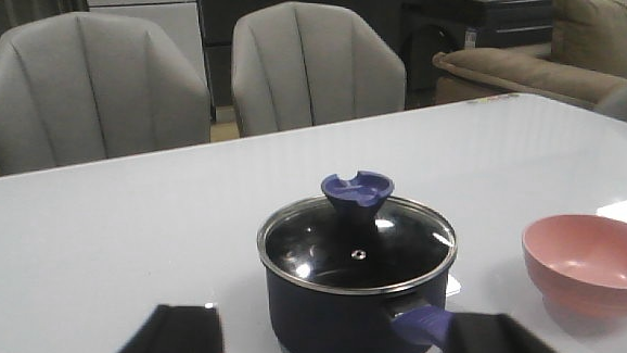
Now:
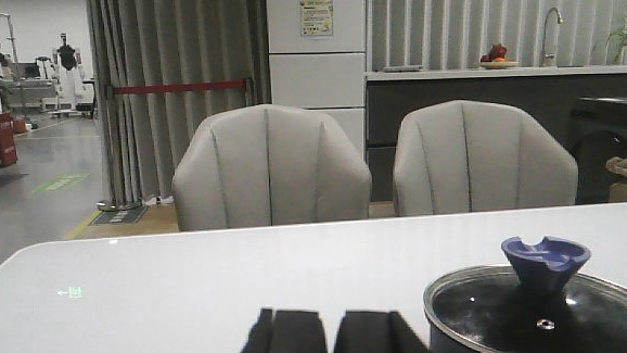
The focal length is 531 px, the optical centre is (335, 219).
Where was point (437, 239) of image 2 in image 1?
[277, 159]
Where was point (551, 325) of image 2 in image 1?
[363, 254]
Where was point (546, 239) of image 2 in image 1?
[359, 174]
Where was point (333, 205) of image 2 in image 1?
[172, 124]
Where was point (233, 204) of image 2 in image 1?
[57, 132]
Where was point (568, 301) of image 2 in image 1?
[379, 226]
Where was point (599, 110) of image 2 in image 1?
[425, 3]
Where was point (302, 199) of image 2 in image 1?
[136, 119]
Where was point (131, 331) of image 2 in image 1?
out of view
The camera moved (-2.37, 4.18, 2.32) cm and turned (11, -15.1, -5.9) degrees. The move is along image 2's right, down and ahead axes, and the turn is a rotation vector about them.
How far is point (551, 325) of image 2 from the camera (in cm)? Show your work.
In image 1: (363, 254)
Lens distortion: small
Without the rotation = (363, 254) rotated by (-11, 15.1, 5.9) degrees = (503, 375)
Parallax in y = 375 - 325 = 50 px
Pixels from centre = 375 - 219 = 156 px
Depth = (focal length × move down - pixels from centre × move ahead) / parallax = (531 × 4.18 - 156 × 2.32) / 50 = (2219.58 - 361.92) / 50 = 1857.66 / 50 = 37.2 cm
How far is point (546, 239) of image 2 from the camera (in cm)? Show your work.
In image 1: (359, 174)
Lens distortion: small
Without the rotation = (359, 174) rotated by (-11, 15.1, 5.9) degrees = (504, 287)
Parallax in y = 287 - 239 = 48 px
Pixels from centre = 287 - 219 = 68 px
Depth = (focal length × move down - pixels from centre × move ahead) / parallax = (531 × 4.18 - 68 × 2.32) / 48 = (2219.58 - 157.76) / 48 = 2061.82 / 48 = 43.0 cm
